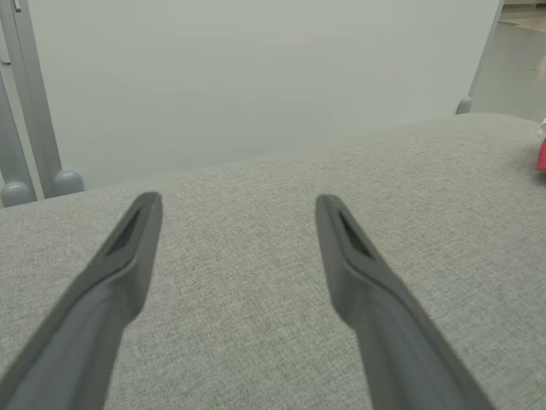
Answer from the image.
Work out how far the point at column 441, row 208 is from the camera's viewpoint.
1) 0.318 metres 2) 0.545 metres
1
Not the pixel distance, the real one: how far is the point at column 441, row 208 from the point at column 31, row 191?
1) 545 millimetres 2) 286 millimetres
1
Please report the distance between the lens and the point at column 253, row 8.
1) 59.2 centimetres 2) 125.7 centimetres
1
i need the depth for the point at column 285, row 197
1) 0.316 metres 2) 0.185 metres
1
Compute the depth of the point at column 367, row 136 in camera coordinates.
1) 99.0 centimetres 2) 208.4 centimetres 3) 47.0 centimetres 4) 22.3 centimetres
3
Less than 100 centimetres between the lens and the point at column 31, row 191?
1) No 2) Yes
2
